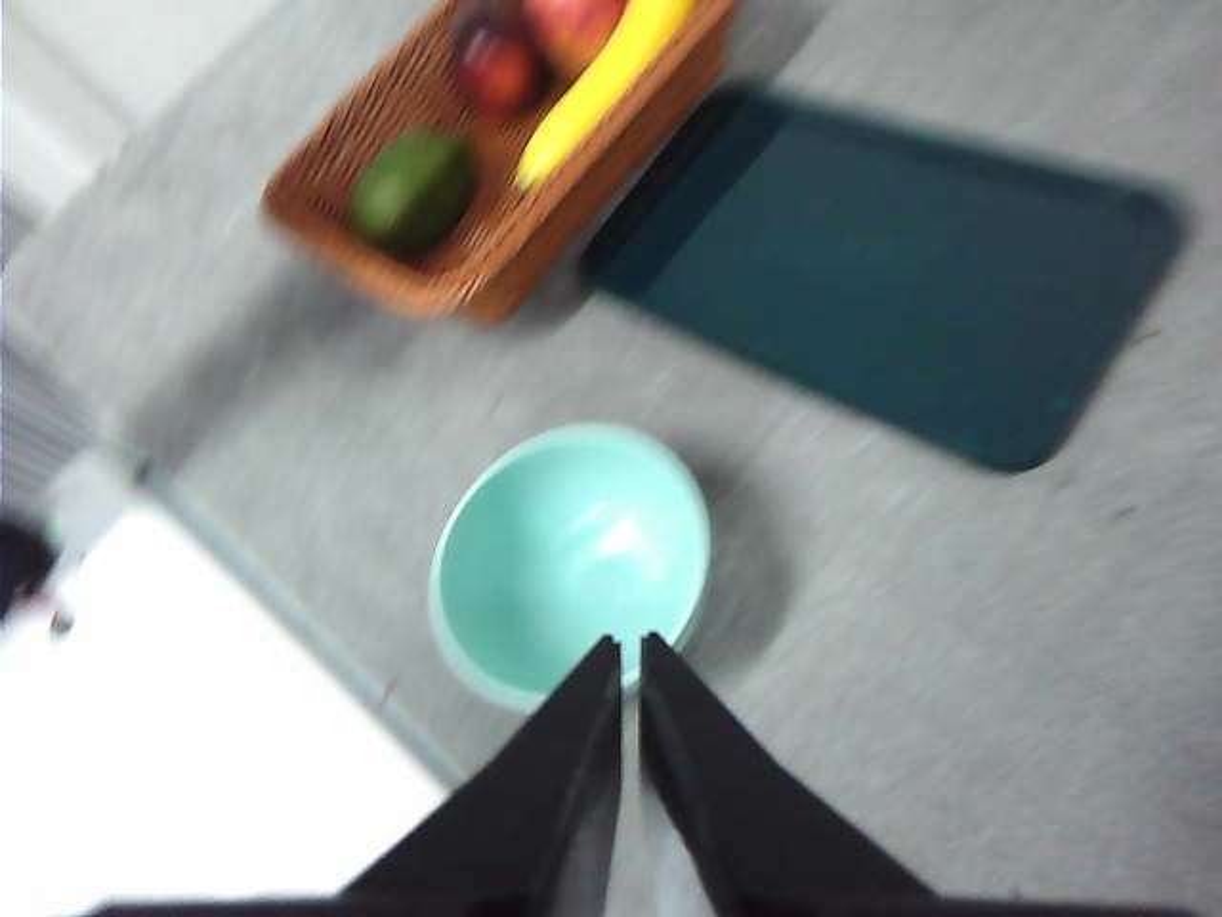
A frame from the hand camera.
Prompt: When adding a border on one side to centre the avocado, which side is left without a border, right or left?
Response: Right

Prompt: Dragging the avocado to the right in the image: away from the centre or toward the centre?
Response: Toward the centre

